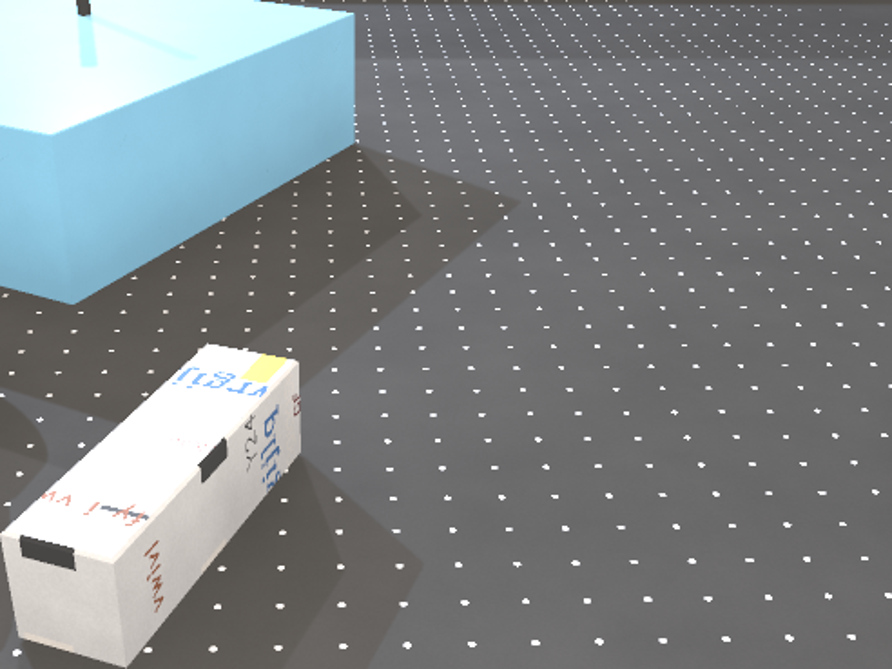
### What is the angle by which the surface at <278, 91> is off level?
90°

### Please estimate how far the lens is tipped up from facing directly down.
63°

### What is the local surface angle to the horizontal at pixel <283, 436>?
90°

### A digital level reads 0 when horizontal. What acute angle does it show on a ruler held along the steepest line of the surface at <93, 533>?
0°

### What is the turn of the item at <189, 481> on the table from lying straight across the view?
72°

